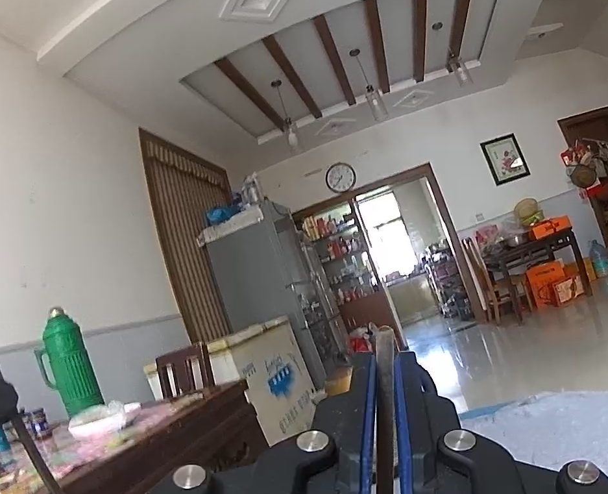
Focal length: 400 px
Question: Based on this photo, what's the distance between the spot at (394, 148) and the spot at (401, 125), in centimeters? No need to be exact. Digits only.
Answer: 30

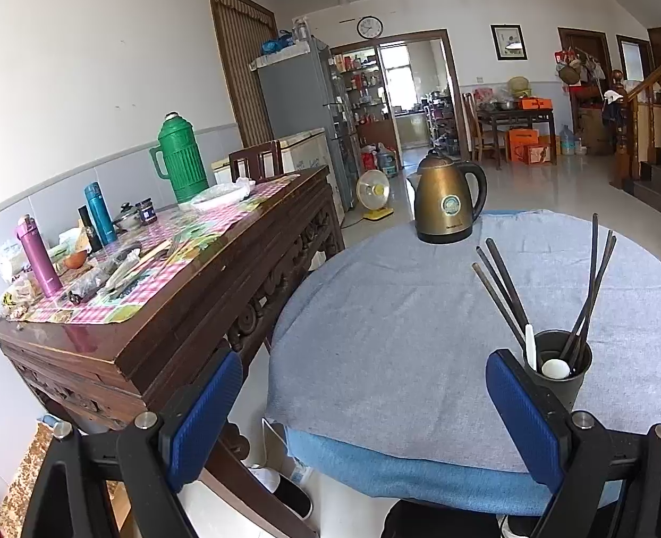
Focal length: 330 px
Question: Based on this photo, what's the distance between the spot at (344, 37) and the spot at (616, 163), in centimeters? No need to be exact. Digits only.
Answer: 385

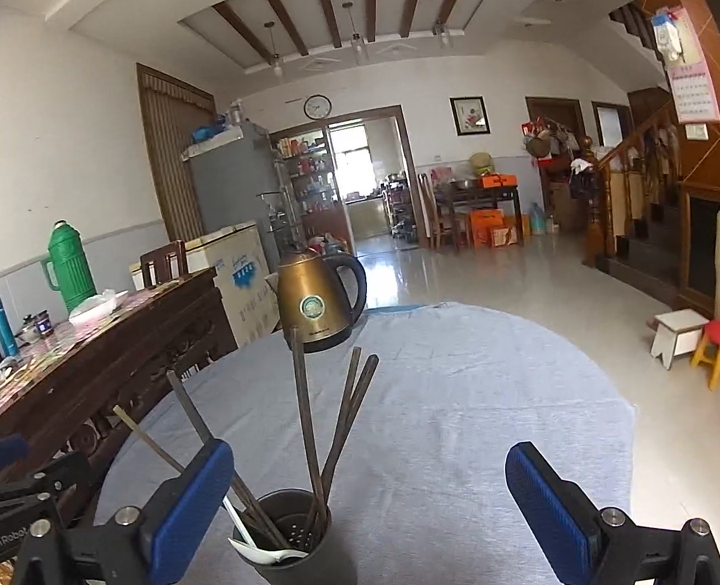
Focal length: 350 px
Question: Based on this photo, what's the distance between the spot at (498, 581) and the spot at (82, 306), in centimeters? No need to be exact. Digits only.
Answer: 104

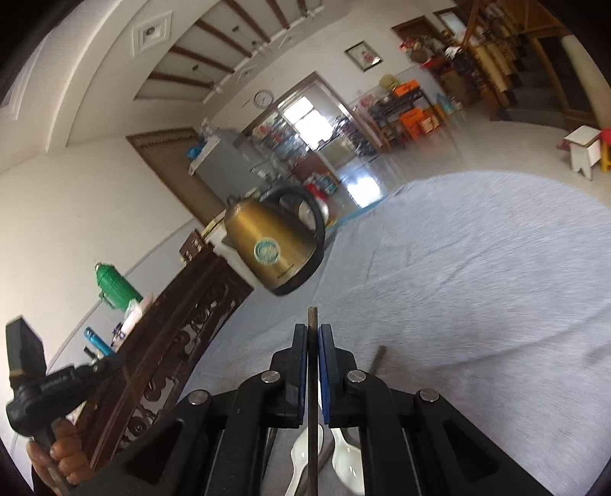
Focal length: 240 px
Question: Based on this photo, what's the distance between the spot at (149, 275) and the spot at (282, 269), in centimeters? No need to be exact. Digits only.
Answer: 164

